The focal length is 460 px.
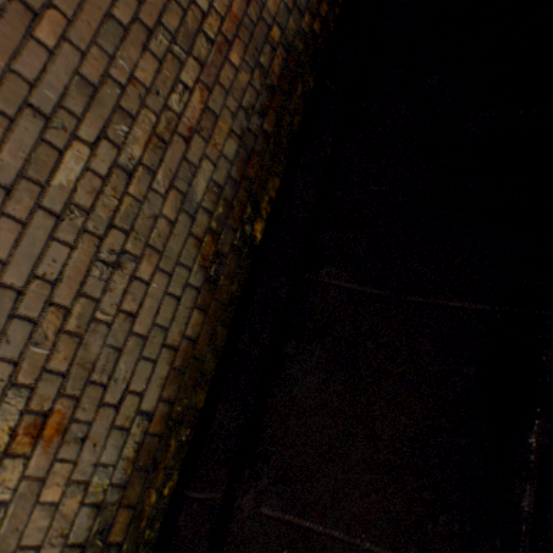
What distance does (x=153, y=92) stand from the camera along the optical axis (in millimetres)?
2161

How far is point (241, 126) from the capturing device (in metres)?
2.56

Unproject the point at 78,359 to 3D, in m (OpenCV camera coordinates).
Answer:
(-0.78, 0.34, 1.96)

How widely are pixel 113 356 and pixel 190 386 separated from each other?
0.46m

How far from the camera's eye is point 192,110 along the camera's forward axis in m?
2.32

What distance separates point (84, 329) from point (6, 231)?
466mm

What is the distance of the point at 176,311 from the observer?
7.53 feet

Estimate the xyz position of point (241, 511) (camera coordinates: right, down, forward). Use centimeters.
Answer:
(-16, 118, 233)

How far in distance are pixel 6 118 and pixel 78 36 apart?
0.45 m

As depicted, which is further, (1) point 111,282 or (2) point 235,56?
(2) point 235,56

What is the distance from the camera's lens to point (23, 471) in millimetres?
1825

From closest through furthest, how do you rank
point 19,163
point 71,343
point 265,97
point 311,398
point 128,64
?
1. point 19,163
2. point 71,343
3. point 128,64
4. point 311,398
5. point 265,97

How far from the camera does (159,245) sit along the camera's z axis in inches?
87.1

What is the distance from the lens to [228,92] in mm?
2487

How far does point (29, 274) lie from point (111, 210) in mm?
409

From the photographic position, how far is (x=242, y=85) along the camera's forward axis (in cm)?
256

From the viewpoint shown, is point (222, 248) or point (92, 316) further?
point (222, 248)

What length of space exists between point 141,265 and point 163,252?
0.13 m

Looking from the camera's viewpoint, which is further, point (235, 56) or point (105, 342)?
point (235, 56)

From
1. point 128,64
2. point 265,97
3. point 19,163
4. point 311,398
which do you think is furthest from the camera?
point 265,97

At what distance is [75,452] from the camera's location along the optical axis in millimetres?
1965

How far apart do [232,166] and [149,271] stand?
0.75m

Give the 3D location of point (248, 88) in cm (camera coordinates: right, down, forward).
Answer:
(-14, -103, 259)
